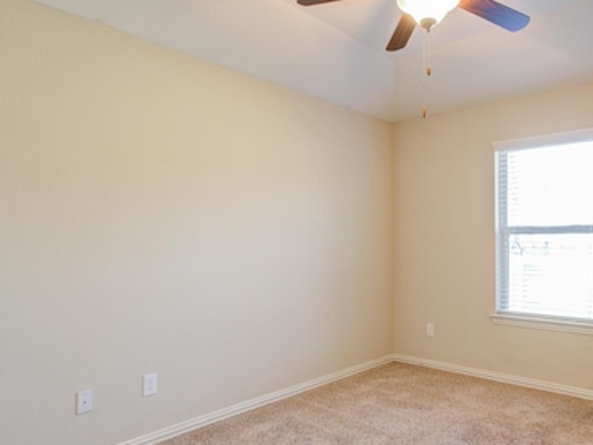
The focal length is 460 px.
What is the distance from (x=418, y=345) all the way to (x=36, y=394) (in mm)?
2912

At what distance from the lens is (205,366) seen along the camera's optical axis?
2964 mm

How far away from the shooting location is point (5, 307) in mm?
2301

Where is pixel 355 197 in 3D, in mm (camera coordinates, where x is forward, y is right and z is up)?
(3978, 535, 214)

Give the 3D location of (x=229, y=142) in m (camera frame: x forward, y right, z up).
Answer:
(3.15, -0.41, 0.52)

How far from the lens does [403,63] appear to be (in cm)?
358

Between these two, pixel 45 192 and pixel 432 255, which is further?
pixel 432 255

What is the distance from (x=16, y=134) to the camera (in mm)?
2364

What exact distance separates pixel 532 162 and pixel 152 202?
8.97 feet

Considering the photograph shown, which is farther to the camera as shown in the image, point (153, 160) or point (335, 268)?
point (335, 268)

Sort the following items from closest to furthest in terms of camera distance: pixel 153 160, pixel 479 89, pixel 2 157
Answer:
pixel 2 157, pixel 153 160, pixel 479 89

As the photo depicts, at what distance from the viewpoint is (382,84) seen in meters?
3.78

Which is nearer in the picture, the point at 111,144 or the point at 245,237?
the point at 111,144

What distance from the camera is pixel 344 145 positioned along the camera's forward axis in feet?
12.8

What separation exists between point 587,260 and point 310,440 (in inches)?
90.4

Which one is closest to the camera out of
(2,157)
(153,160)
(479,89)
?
(2,157)

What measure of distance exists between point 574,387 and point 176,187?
3.06 meters

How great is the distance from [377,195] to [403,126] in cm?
71

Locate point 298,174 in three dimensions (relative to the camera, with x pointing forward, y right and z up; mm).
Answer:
(3551, 44, 357)

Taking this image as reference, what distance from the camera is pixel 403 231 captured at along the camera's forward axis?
13.8ft

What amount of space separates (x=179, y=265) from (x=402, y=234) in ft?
7.09

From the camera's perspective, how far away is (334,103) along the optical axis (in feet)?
12.5

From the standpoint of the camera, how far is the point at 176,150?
290 cm
